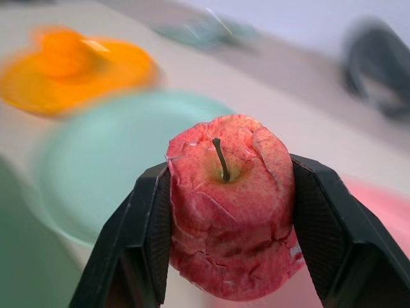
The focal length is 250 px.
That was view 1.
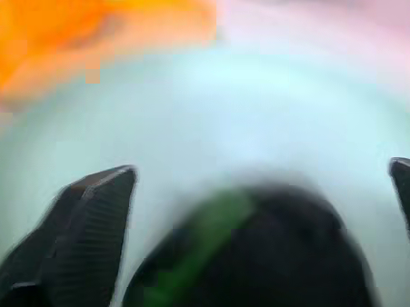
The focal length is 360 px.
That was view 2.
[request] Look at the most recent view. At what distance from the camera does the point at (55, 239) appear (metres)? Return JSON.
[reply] {"value_m": 0.064}
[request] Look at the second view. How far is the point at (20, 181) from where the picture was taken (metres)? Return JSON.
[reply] {"value_m": 0.149}
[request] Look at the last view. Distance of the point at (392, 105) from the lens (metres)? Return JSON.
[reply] {"value_m": 0.167}
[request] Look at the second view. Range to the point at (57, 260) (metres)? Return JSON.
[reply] {"value_m": 0.061}
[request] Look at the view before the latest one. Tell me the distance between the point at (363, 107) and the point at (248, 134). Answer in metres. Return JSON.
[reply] {"value_m": 0.311}
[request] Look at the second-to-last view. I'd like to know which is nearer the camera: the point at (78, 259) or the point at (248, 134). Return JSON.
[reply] {"value": "point at (248, 134)"}
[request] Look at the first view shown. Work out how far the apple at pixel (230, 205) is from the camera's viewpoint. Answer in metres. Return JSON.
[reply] {"value_m": 0.077}
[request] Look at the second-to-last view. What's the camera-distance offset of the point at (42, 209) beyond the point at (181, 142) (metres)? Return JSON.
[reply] {"value_m": 0.092}
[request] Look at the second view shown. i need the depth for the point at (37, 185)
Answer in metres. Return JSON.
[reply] {"value_m": 0.147}
